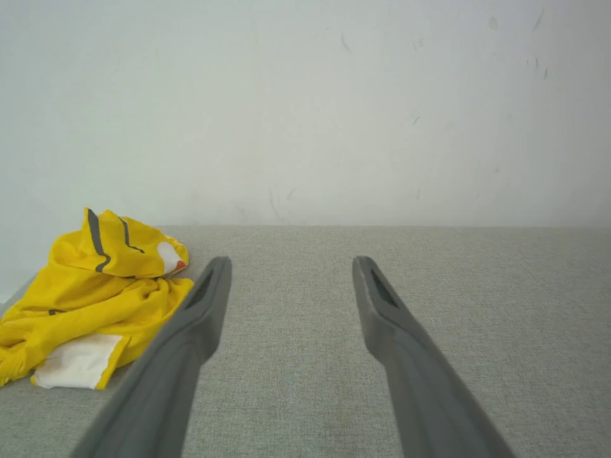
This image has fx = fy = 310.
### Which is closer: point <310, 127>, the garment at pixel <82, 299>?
The garment at pixel <82, 299> is in front.

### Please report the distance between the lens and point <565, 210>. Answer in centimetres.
Somewhere near 56.7 cm.

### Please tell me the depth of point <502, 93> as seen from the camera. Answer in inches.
It's roughly 18.3 in from the lens.

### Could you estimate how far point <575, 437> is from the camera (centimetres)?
Point <575, 437> sits about 19.7 cm away.

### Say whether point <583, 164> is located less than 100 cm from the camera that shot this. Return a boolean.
True

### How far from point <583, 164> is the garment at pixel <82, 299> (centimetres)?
Looks like 72.3 cm.

